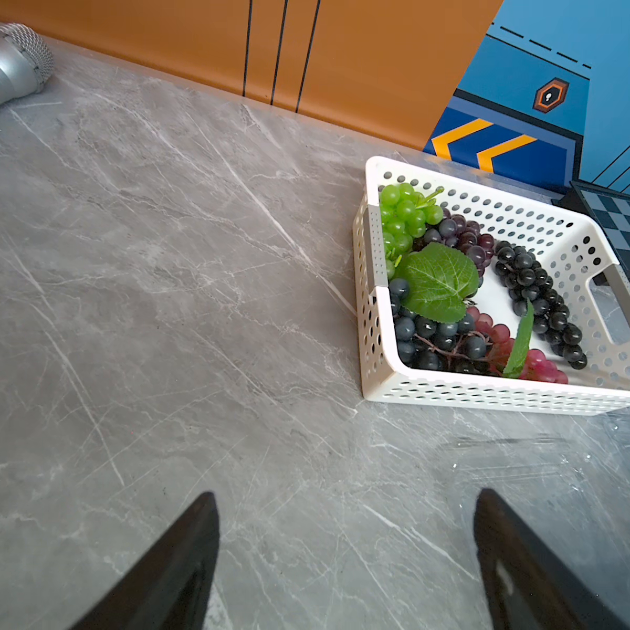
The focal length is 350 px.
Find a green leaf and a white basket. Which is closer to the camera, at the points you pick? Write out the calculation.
Green leaf: pixel (440, 272), depth ≈ 31.1 cm
White basket: pixel (629, 375), depth ≈ 35.4 cm
Depths: 31.1 < 35.4
Closer: green leaf
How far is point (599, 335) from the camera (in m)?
0.390
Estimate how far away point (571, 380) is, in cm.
39.6
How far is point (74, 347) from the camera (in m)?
0.252
